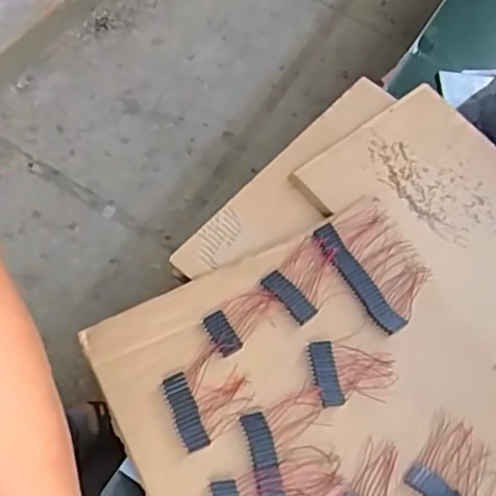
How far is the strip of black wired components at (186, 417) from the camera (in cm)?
57.5
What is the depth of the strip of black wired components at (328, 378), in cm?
60.6
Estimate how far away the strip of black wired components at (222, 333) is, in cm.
61.7
